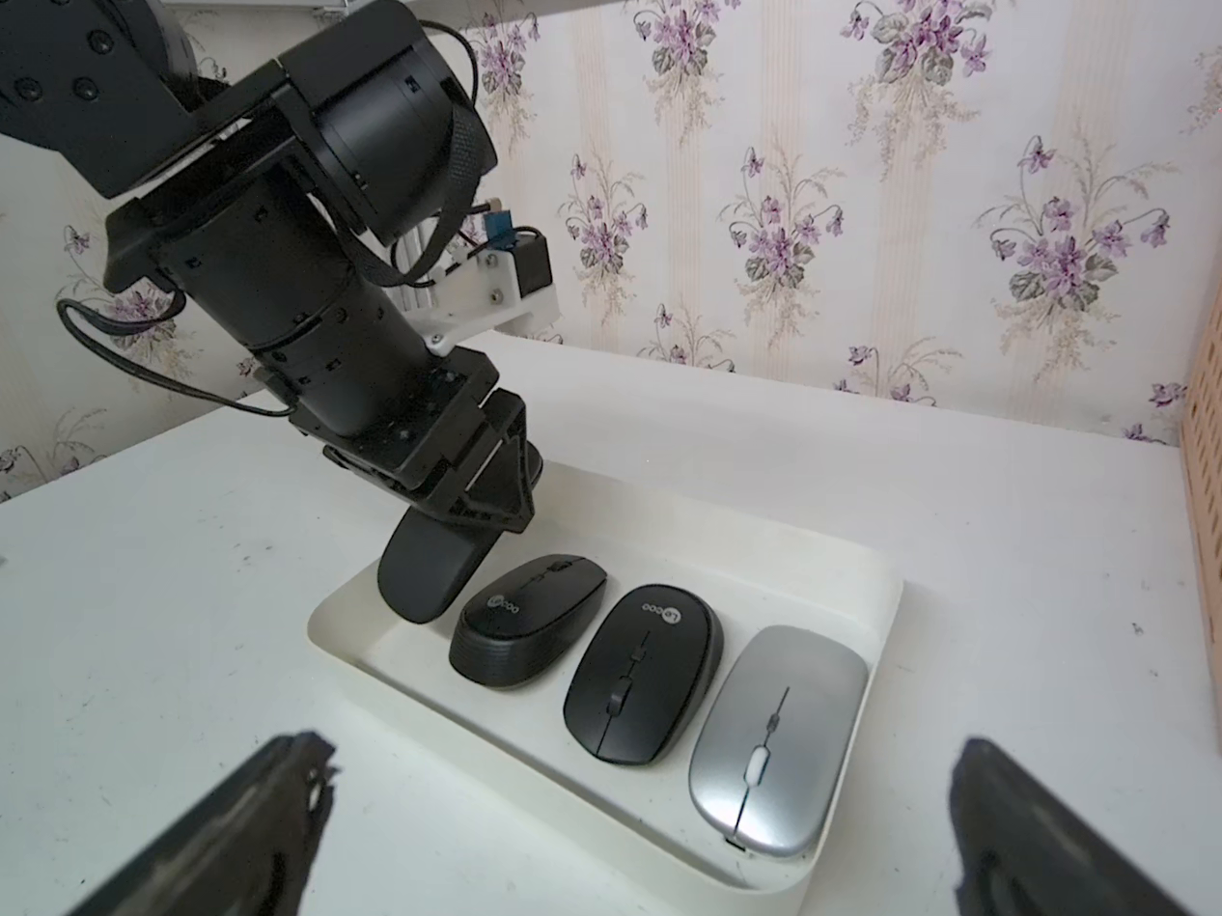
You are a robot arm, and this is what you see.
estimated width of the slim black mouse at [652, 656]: 58 millimeters
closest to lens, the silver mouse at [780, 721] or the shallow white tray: the silver mouse
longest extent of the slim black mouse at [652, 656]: 87 millimeters
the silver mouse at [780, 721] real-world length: 99 millimeters
